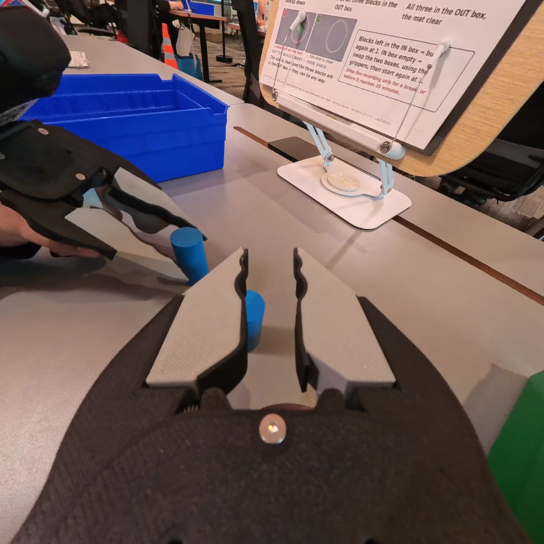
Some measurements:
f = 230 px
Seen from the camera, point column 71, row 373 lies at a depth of one hundred eighty-eight millimetres.
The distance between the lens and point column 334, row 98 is two hundred eighty-seven millimetres.
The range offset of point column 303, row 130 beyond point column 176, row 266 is four hundred twelve millimetres.
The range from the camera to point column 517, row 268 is three hundred thirty-seven millimetres.
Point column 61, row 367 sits one hundred ninety millimetres from the camera.
